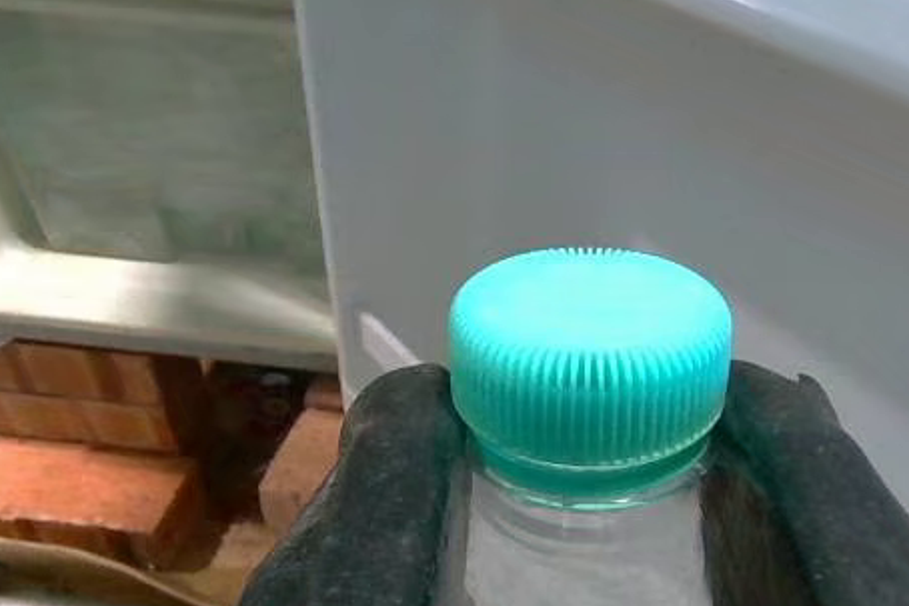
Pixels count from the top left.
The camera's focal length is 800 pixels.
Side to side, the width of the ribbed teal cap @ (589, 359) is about 2.8 centimeters.
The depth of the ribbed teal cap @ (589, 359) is 7.3 centimeters.
